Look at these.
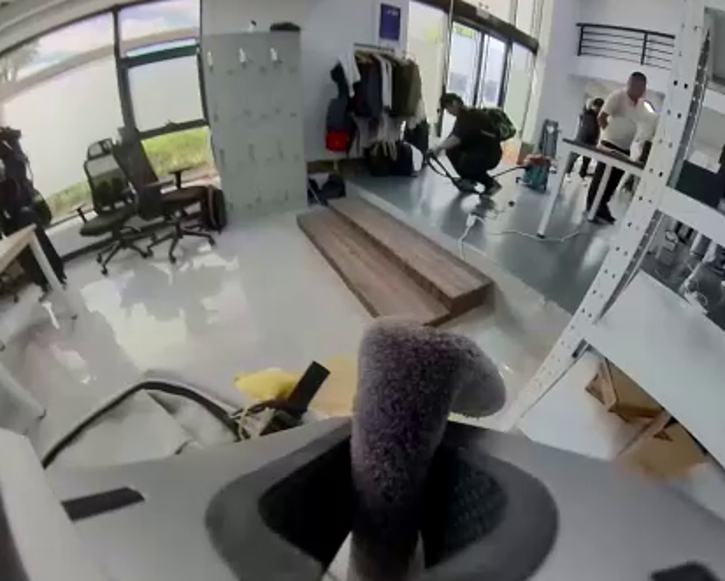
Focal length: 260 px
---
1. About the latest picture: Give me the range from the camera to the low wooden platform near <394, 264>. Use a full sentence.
The photo places the low wooden platform near <394, 264> at a depth of 1.80 m.
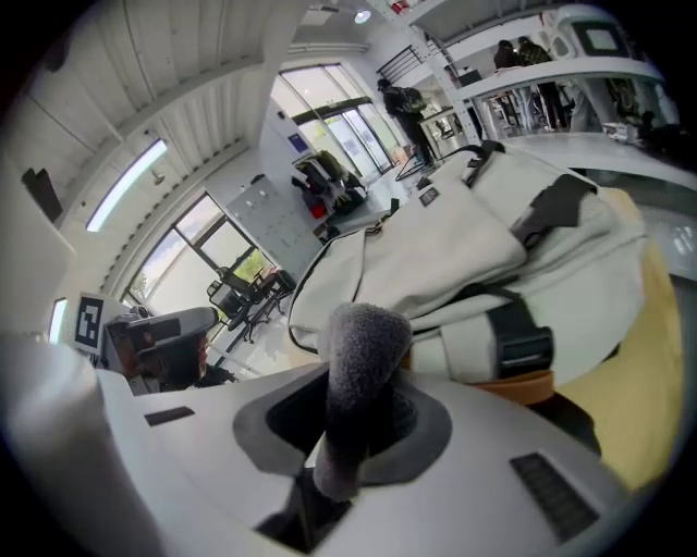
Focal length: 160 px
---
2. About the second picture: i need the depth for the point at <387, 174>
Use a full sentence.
From the look of it, the point at <387, 174> is 4.04 m from the camera.
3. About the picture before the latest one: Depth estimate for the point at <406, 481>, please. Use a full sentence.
The point at <406, 481> has a depth from the camera of 0.07 m.
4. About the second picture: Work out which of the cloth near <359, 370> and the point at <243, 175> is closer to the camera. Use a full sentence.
Between the cloth near <359, 370> and the point at <243, 175>, the lens is nearest to the cloth near <359, 370>.
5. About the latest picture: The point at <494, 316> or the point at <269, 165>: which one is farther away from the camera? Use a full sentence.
Comparing the point at <494, 316> with the point at <269, 165>, the object at greater depth is the point at <269, 165>.
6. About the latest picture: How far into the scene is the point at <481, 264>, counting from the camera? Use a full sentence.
Looking through the camera, the point at <481, 264> is about 0.09 m away.
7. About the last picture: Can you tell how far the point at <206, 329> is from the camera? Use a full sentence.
From where the picture was taken, the point at <206, 329> is about 0.15 m away.
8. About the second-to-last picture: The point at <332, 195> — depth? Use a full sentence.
Seen from the camera, the point at <332, 195> lies at a depth of 2.95 m.
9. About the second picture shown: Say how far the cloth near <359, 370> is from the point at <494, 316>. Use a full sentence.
The straight-line distance between the cloth near <359, 370> and the point at <494, 316> is 0.09 m.
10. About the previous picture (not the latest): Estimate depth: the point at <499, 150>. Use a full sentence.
Relative to the camera, the point at <499, 150> sits at a depth of 2.26 m.
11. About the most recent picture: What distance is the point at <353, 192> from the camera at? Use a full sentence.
From where the picture was taken, the point at <353, 192> is about 3.18 m away.
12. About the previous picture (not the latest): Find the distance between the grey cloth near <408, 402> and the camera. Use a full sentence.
The distance from the camera to the grey cloth near <408, 402> is 0.06 m.
